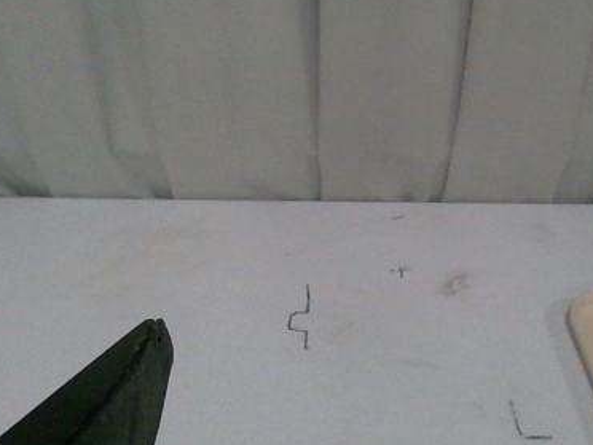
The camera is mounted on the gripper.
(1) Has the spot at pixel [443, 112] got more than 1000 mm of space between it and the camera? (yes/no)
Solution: No.
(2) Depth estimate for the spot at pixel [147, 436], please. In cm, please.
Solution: About 9.6 cm.
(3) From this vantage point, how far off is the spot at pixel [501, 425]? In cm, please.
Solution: About 39.8 cm.
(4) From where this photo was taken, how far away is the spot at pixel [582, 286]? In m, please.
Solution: About 0.510 m.
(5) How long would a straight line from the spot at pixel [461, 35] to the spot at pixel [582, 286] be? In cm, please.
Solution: About 23.0 cm.
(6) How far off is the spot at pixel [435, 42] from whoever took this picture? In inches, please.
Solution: About 19.9 in.
